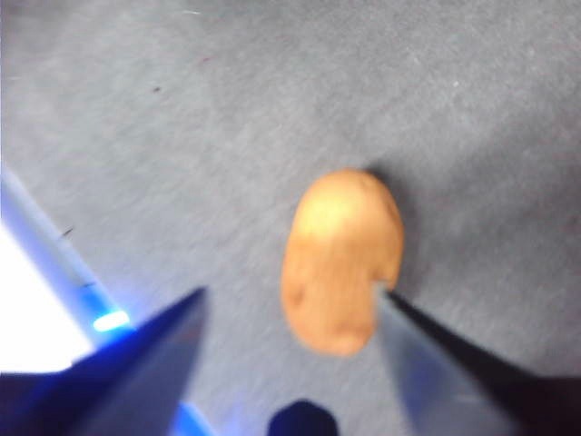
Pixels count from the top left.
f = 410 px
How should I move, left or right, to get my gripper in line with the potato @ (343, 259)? Right
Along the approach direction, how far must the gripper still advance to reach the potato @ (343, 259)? 5.6 cm
